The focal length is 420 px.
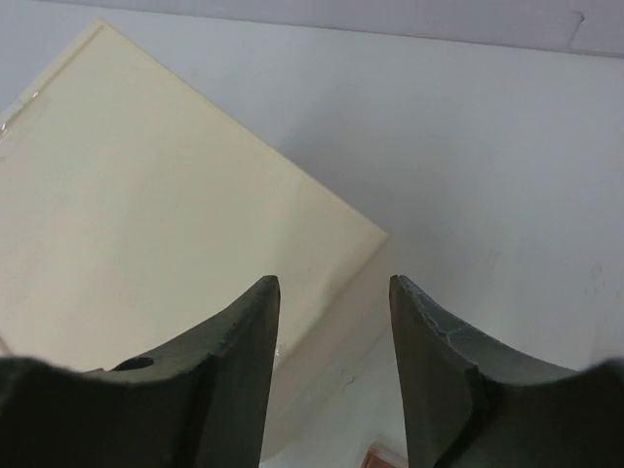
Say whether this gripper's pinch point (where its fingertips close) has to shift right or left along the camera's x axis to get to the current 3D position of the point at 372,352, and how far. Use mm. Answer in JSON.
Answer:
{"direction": "right", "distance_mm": 51}

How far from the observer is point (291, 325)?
0.181 meters

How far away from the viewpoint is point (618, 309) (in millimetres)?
352

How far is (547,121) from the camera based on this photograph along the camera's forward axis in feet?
1.354

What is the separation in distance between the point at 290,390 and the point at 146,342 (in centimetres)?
7.6

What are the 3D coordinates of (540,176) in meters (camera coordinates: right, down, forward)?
(0.225, -0.056, 0.400)

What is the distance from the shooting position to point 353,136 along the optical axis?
1.520 feet

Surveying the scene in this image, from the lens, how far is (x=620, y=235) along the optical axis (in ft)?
1.206

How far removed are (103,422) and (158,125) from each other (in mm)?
208

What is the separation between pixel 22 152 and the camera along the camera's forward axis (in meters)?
0.249

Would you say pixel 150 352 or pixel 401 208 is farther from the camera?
pixel 401 208

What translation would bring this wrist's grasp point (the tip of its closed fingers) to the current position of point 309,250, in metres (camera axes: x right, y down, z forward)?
(-0.008, -0.010, 0.039)

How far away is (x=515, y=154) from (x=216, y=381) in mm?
417

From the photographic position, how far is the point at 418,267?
40.7 centimetres

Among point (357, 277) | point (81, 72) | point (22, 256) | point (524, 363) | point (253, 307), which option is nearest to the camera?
point (524, 363)

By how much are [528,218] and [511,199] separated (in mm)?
25

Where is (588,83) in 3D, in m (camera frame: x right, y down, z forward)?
(0.284, -0.155, 0.413)

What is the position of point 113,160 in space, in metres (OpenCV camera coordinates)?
(-0.105, -0.039, 0.231)

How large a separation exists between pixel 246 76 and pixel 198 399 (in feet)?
1.672

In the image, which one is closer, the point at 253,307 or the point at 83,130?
the point at 253,307

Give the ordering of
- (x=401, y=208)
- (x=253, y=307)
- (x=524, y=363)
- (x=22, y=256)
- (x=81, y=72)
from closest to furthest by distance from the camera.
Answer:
1. (x=524, y=363)
2. (x=253, y=307)
3. (x=22, y=256)
4. (x=81, y=72)
5. (x=401, y=208)

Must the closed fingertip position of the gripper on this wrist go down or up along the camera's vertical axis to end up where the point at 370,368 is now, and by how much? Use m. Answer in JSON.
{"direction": "down", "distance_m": 0.109}

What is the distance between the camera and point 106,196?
0.225 metres

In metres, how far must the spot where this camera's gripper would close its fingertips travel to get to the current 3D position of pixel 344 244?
0.038

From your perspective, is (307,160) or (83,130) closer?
(83,130)

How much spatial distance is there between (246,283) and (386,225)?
0.851ft

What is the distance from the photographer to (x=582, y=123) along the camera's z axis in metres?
0.403
